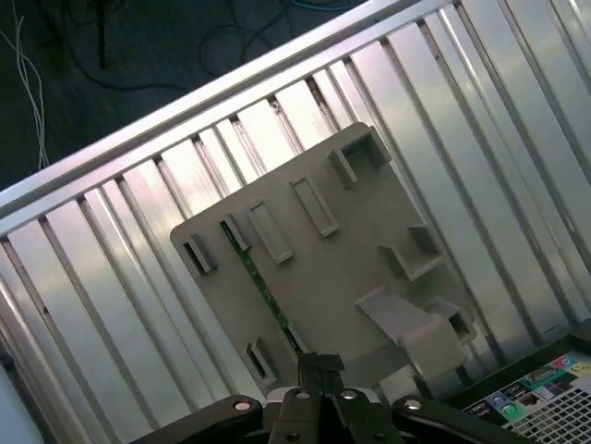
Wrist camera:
point column 45, row 329 depth value:
33.4 cm
camera range to point column 569, row 371:
30.8 cm
point column 97, row 26 ↔ the long thin green circuit-board stick at column 263, row 291 distance:
123.5 cm
line length point column 283, row 228 to point column 315, row 331:
9.9 cm
the long thin green circuit-board stick at column 263, row 291 depth (from camera):
31.3 cm
depth reading for point column 434, row 383:
34.4 cm
